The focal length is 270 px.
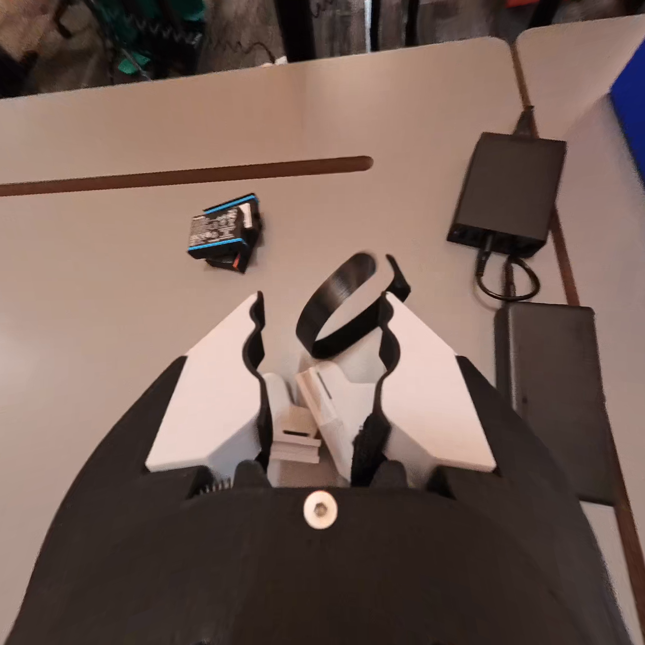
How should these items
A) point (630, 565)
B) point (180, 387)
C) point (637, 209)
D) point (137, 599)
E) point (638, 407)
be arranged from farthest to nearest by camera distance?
point (637, 209) > point (638, 407) > point (630, 565) > point (180, 387) > point (137, 599)

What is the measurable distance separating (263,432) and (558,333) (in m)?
0.222

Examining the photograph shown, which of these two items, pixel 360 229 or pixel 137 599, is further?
pixel 360 229

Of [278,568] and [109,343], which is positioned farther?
[109,343]

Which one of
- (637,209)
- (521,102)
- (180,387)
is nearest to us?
(180,387)

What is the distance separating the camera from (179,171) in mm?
317

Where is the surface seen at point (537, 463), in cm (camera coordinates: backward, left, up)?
(-6.0, -4.8, -3.1)

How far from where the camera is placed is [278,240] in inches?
10.74

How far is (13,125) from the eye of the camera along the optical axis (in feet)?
1.252

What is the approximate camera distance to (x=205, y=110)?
13.42 inches

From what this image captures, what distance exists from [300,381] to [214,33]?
2367mm

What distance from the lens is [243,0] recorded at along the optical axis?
168.7cm

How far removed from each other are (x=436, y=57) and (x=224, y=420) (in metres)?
0.442

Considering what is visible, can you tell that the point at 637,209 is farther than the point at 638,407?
Yes

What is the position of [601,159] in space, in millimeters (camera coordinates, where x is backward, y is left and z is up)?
(-249, -257, 150)

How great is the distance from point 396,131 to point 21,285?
0.444 m

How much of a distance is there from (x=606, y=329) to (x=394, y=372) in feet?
0.763

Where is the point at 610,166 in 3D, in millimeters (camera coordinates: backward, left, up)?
(-246, -262, 142)

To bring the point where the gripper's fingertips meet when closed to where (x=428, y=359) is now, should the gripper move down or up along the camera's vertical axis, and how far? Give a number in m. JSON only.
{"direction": "down", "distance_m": 0.028}

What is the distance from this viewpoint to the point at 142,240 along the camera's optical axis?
295 millimetres

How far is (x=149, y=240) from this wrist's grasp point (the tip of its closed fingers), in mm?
247

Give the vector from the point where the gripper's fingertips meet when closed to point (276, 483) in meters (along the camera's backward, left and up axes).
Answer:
(-0.059, 0.036, -0.141)

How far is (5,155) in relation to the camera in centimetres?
36.5

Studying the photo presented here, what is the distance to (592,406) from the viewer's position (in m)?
0.178

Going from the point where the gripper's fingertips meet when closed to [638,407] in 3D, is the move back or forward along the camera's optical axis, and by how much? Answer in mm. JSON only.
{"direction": "forward", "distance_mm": 39}

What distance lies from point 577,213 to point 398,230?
153mm

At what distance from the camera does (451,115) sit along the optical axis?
11.35 inches
